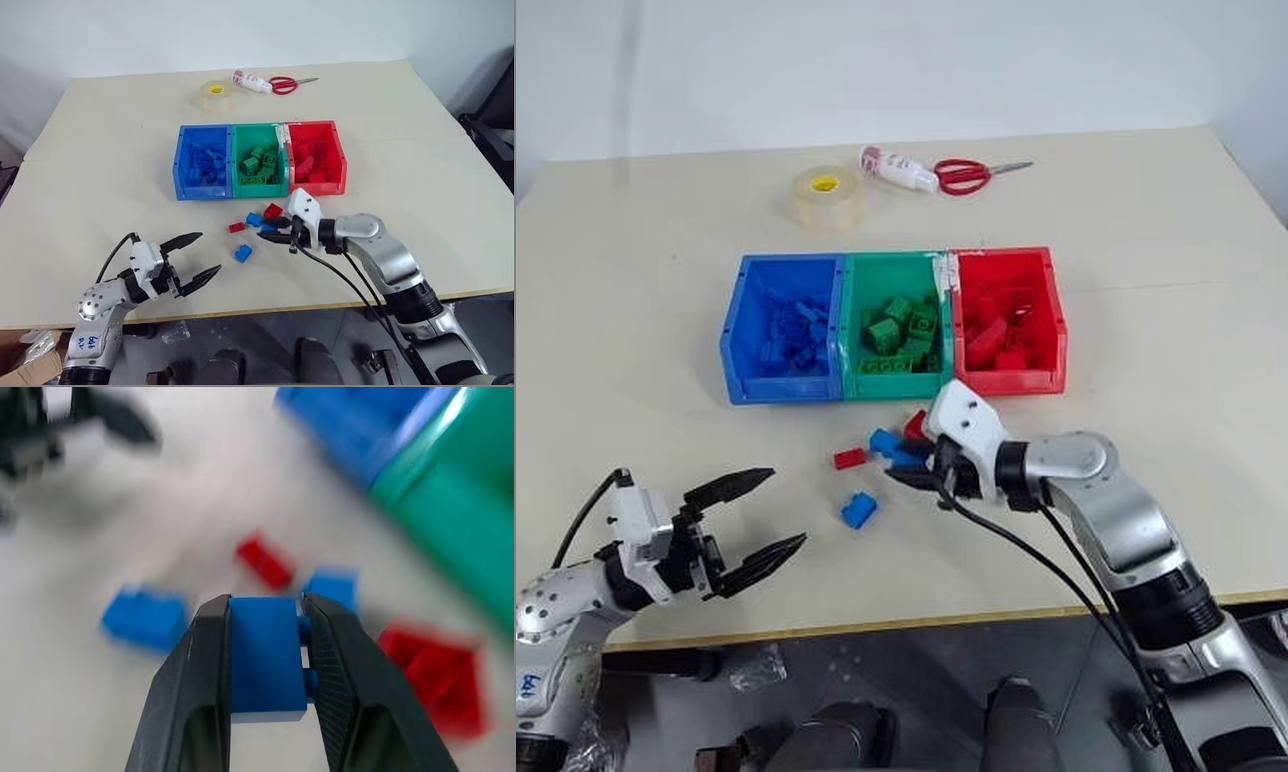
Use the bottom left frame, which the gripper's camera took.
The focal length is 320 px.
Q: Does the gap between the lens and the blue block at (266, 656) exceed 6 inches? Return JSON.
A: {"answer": false}
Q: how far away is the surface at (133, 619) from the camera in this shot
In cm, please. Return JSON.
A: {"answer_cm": 14.5}
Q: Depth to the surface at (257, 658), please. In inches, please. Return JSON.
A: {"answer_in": 3.4}
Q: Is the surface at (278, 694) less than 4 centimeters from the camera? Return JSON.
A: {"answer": false}
